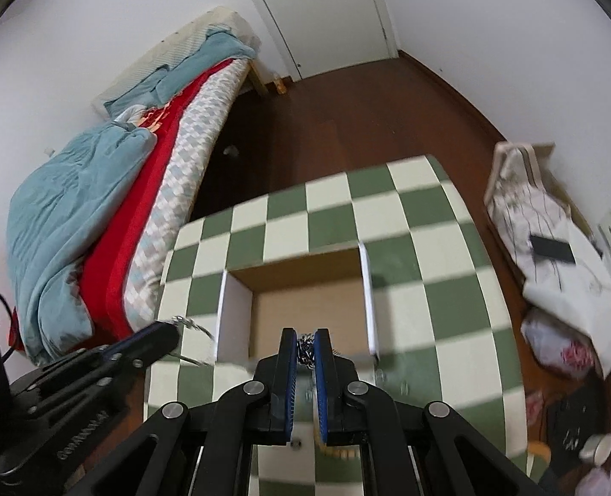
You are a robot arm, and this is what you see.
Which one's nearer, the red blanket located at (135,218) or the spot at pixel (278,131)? the red blanket located at (135,218)
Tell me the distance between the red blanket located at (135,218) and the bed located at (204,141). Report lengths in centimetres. 40 cm
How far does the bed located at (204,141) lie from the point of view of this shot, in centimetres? 83 cm
